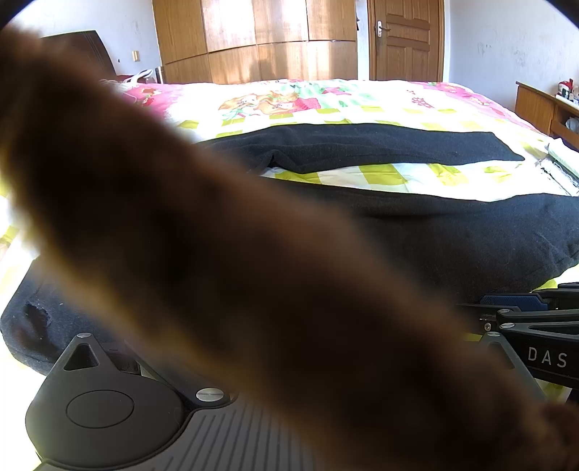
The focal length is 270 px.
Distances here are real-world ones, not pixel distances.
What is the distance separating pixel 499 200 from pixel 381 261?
21.7 centimetres

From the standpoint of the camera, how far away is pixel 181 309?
0.242 ft

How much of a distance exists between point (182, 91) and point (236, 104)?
1.654ft

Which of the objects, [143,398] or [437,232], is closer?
[143,398]

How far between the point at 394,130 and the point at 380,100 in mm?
310

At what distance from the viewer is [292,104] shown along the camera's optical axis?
65.6 cm

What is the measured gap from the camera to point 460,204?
26.0cm

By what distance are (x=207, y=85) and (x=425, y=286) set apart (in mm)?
1237

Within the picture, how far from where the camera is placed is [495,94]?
1.631m

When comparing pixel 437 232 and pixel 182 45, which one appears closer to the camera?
pixel 437 232

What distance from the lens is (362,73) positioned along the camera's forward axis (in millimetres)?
2158

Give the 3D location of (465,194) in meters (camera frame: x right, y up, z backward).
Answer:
(0.221, 0.069, -0.287)

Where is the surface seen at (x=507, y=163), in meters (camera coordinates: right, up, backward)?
(0.386, 0.152, -0.351)

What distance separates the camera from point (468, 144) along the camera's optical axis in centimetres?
40.6

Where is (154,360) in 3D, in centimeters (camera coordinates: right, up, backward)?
(-4.3, -3.5, -7.1)

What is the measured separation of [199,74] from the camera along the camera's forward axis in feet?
6.210

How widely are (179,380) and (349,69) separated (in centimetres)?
251.3

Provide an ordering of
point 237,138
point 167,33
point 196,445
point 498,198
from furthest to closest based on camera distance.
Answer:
point 167,33, point 237,138, point 498,198, point 196,445

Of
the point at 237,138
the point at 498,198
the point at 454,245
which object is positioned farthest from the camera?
the point at 237,138

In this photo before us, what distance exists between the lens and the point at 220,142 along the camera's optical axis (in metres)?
0.354

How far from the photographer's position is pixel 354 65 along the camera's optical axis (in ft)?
6.259

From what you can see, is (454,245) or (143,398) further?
(454,245)

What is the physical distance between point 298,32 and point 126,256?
2413mm
